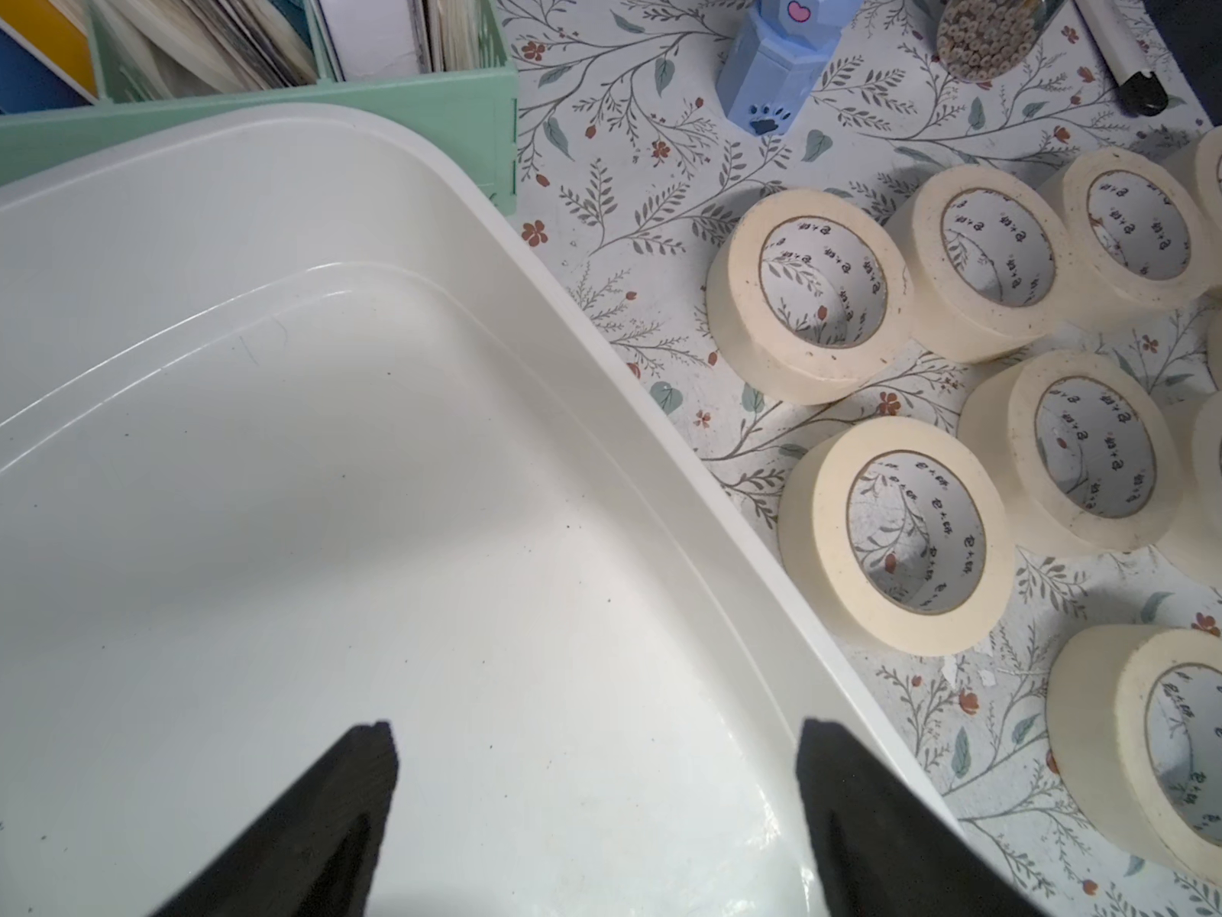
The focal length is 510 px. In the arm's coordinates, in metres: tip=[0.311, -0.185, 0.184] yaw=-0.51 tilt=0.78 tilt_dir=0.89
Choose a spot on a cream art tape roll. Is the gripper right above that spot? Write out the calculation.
Cream art tape roll: pixel (806, 275)
Spot straight below the gripper: (536, 673)
Offset right in the picture ≈ 0.173 m
Offset up in the picture ≈ 0.226 m
Picture right, in the arm's axes = (cos(yaw), sin(yaw)) = (cos(-0.51), sin(-0.51)) = (0.873, -0.488)
Picture up, in the arm's axes = (-sin(yaw), cos(yaw)) = (0.488, 0.873)
Move = offset right · picture right + offset up · picture up = 0.173 · (0.873, -0.488) + 0.226 · (0.488, 0.873) = (0.261, 0.113) m
New position = tip + move = (0.311, -0.185) + (0.261, 0.113) = (0.572, -0.072) m
Length of the move = √(0.261² + 0.113²) = 0.284 m
Lined up (within 0.02 m)? 0.284 ≥ 0.02, so no
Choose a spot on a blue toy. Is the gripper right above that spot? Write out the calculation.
Blue toy: pixel (786, 43)
Spot straight below the gripper: (536, 673)
Offset right in the picture ≈ 0.139 m
Offset up in the picture ≈ 0.335 m
Picture right, in the arm's axes = (cos(yaw), sin(yaw)) = (cos(-0.51), sin(-0.51)) = (0.873, -0.488)
Picture up, in the arm's axes = (-sin(yaw), cos(yaw)) = (0.488, 0.873)
Move = offset right · picture right + offset up · picture up = 0.139 · (0.873, -0.488) + 0.335 · (0.488, 0.873) = (0.285, 0.225) m
New position = tip + move = (0.311, -0.185) + (0.285, 0.225) = (0.596, 0.040) m
Length of the move = √(0.285² + 0.225²) = 0.363 m
Lined up (within 0.02 m)? 0.363 ≥ 0.02, so no
